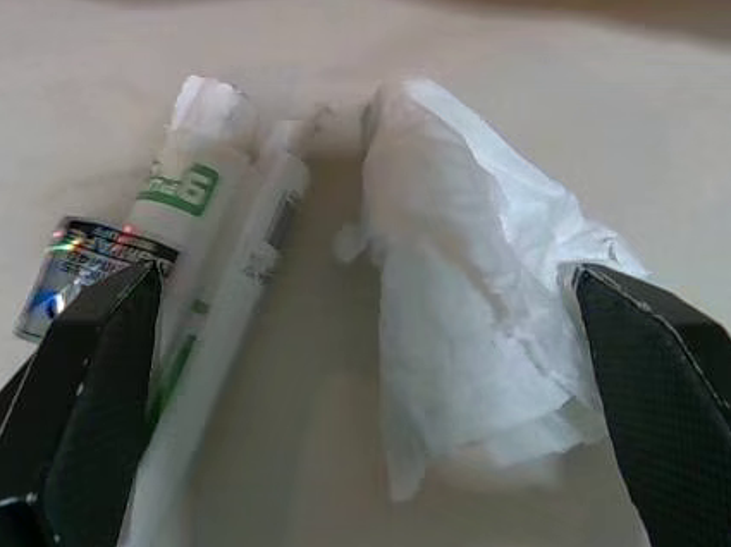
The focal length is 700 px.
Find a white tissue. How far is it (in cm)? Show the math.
Position in the image: (470, 229)
Endpoints: (454, 98), (534, 459)
Span in pixels = sqrt((534 - 454)^2 + (459 - 98)^2) = 370 px
Actual span: about 5.6 cm
Distance from the camera = focal length * actual span / span in pixels = 700 * 5.6 / 370 = 10.6 cm
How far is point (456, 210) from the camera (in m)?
0.10
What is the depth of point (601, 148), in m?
0.13
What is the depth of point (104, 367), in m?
0.08
